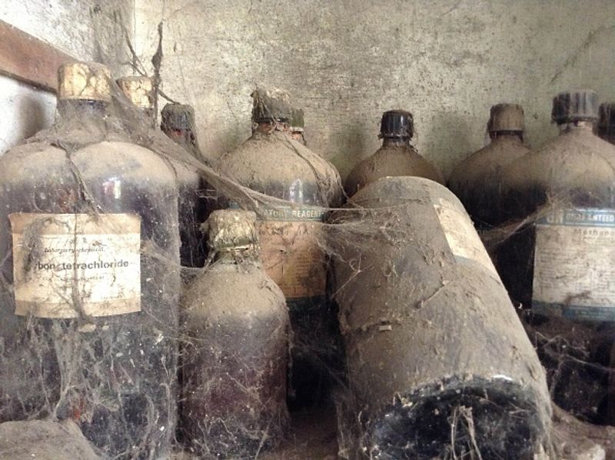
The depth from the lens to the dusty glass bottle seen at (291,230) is 0.869 metres.
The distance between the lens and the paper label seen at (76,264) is 0.697 metres.
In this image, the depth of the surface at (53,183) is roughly 0.703 metres.
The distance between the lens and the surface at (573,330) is 0.818 metres.
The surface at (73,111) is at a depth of 0.749 metres.
